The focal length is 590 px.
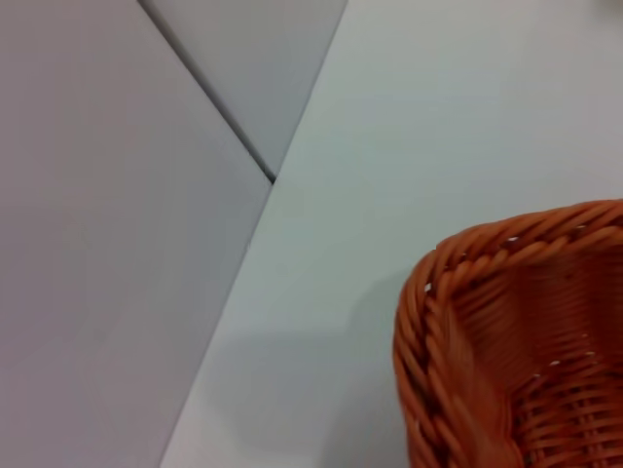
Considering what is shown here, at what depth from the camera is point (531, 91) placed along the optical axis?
299mm

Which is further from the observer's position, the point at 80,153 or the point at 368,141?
the point at 368,141

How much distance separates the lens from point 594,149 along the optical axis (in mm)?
278

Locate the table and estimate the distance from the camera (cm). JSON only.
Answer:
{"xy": [409, 146], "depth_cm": 30.7}

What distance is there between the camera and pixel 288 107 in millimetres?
319

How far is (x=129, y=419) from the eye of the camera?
25.6cm

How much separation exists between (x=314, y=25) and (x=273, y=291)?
0.148 metres

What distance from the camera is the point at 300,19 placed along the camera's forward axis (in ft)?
1.027

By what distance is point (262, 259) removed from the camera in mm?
308

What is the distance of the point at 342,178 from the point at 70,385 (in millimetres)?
164

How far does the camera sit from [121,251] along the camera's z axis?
0.741 ft

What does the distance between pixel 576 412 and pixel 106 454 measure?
0.187 m

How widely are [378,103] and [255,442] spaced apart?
184mm

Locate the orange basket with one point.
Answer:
[506,341]

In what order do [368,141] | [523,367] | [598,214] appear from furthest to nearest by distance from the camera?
[368,141]
[523,367]
[598,214]

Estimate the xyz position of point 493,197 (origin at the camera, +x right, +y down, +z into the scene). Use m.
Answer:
(0.089, -0.019, 0.283)

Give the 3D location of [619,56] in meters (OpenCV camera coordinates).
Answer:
(0.154, -0.088, 0.293)

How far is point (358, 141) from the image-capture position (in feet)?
1.040

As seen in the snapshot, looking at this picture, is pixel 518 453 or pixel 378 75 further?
pixel 378 75
